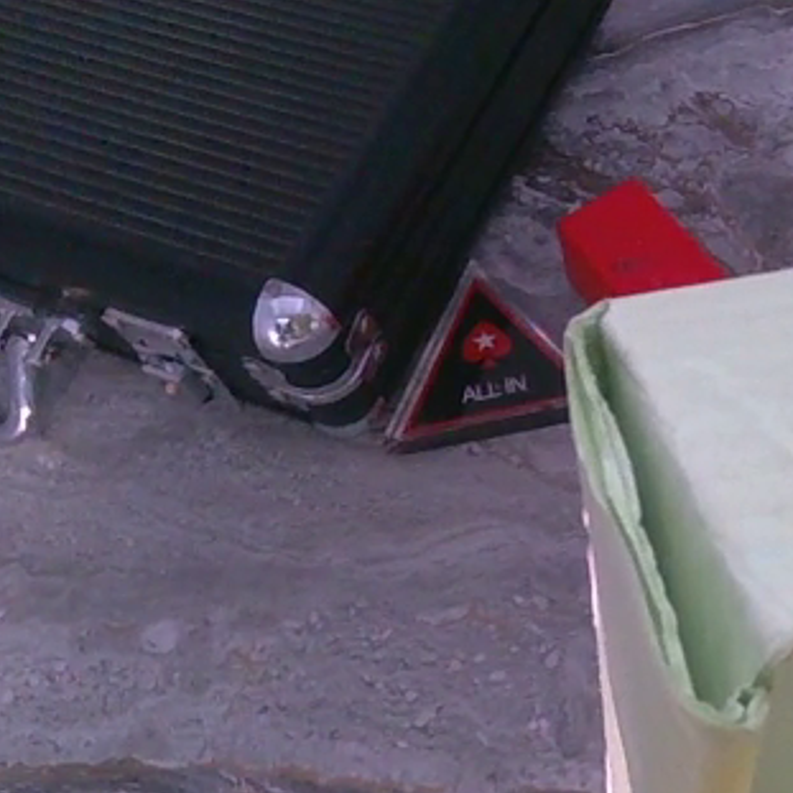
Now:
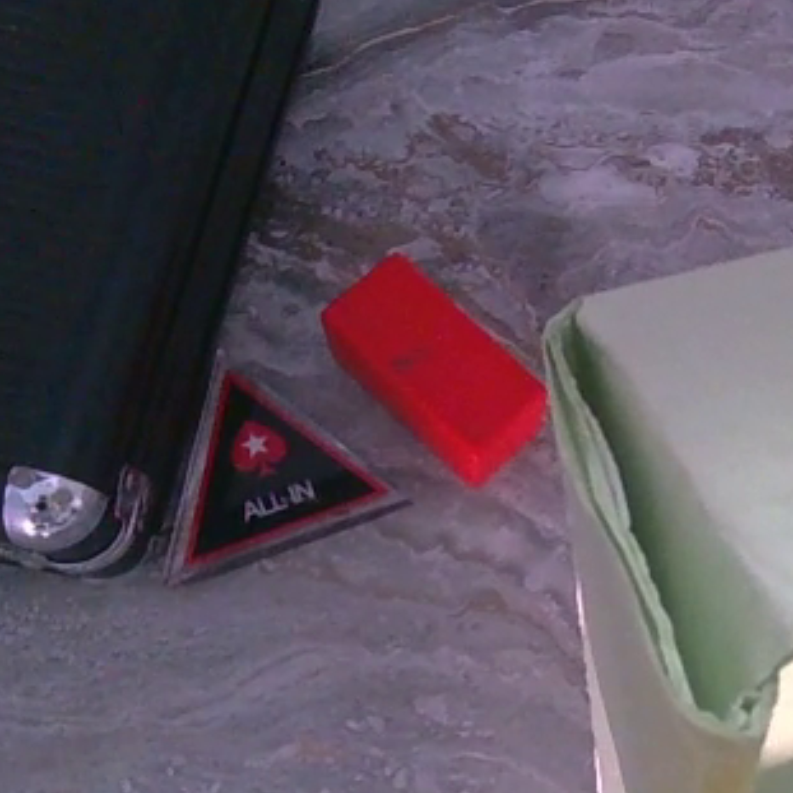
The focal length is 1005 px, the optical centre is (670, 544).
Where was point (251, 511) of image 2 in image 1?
[469, 395]
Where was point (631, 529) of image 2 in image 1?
moved
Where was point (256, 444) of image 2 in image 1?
[485, 341]
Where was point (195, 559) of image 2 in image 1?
[413, 429]
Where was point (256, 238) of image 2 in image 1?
[523, 181]
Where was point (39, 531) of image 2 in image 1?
[281, 342]
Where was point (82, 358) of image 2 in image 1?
[344, 205]
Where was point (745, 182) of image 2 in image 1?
out of view
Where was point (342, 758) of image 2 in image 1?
[503, 628]
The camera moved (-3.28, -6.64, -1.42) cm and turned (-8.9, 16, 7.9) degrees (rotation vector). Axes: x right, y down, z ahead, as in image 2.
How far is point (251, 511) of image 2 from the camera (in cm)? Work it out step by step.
Match in image 1: (469, 395)
Lens distortion: small
Without the rotation = (469, 395) rotated by (8.9, -16, -7.9) degrees = (103, 259)
Shift in y = 259 - 511 = -252 px
Pixels from centre = 259 - 544 = -285 px
Depth = (focal length * move down - pixels from centre * move ahead) / shift = (1005 * (-6.64) - (-285) * (-1.42)) / (-252) = (-6673.2 - 404.7) / (-252) = -7077.9 / (-252) = 28.1 cm
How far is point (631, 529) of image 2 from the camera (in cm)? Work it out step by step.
Match in image 1: it moved, so can't triangulate
Depth ~ 7.3 cm
